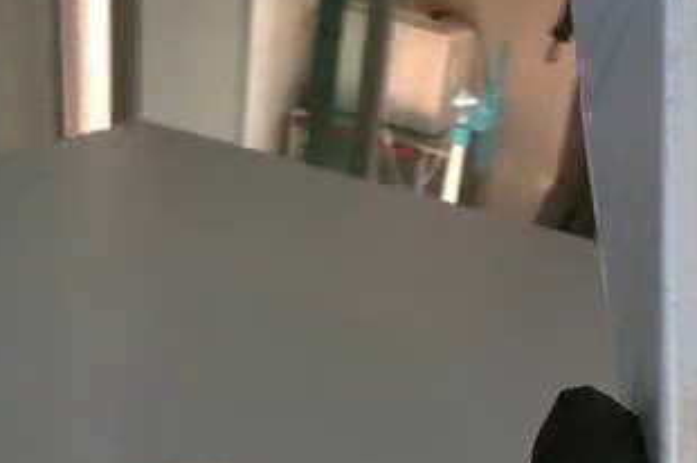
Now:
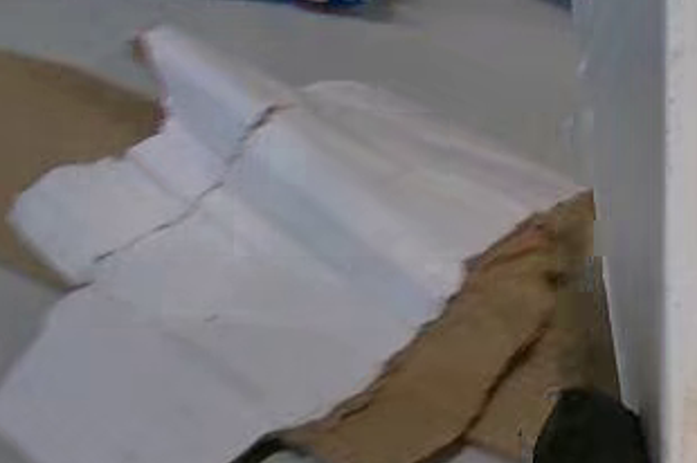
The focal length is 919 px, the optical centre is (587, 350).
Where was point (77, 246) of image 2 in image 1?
out of view
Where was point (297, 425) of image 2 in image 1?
out of view
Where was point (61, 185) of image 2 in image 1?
out of view
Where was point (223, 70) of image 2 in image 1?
out of view
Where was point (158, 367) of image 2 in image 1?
out of view
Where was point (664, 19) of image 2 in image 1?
moved
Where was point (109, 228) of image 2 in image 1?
out of view
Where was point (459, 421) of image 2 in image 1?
out of view
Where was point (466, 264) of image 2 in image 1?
out of view
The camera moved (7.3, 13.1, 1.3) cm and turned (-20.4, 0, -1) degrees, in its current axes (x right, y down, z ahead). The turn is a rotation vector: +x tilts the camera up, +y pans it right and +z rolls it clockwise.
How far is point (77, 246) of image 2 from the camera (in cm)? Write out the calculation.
Match in image 1: out of view, so can't triangulate
Estimated depth ~ 16.6 cm
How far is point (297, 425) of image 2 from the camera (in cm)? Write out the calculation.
Match in image 1: out of view, so can't triangulate
Estimated depth ~ 15.7 cm
